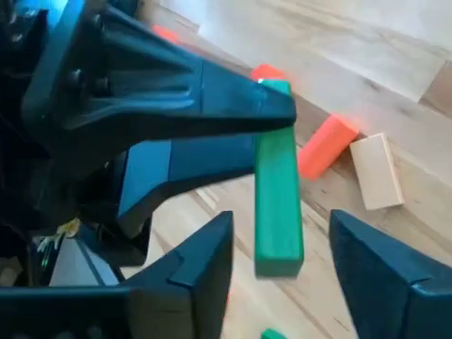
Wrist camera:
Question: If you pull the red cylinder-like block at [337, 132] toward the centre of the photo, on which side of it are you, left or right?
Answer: Left

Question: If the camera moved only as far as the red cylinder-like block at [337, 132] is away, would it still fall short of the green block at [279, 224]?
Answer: No

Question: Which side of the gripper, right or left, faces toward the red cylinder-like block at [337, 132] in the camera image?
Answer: Right

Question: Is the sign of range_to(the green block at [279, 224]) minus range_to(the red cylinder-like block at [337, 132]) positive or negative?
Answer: Negative

